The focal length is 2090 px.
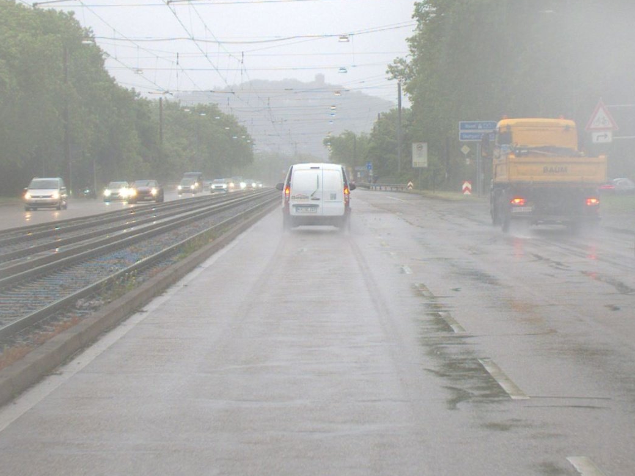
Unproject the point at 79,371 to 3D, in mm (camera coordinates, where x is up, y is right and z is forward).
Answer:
(-1014, -1821, 16111)

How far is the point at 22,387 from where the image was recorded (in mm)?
13835

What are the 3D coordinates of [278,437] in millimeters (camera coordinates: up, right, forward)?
(-1158, -229, 12311)

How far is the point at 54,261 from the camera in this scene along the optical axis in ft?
125

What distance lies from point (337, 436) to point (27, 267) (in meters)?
22.7

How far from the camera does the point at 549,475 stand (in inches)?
420

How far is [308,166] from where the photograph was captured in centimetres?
5250

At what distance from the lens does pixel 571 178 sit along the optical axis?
52.2 meters

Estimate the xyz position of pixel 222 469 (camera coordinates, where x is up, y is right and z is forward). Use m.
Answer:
(-1.19, -0.50, 10.90)

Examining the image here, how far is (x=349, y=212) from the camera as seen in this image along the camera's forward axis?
52.5 m

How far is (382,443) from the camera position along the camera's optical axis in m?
11.7

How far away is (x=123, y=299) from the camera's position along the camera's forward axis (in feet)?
77.1

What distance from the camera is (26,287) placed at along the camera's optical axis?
30117 millimetres

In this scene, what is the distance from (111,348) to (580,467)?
7.96 metres

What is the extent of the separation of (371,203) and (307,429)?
132ft
